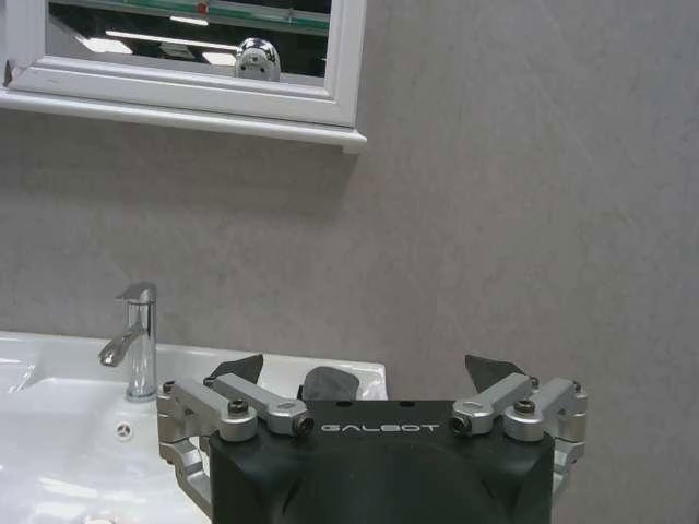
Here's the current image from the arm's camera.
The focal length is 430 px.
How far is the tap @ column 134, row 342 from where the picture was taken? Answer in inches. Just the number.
26.4

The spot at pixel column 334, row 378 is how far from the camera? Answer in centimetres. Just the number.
70.4

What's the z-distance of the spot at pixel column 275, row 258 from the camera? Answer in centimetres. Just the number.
74.5

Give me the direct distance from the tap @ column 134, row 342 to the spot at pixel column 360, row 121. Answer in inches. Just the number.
20.0

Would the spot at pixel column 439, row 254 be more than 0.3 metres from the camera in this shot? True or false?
true

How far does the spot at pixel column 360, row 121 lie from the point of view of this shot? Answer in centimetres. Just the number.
71.3

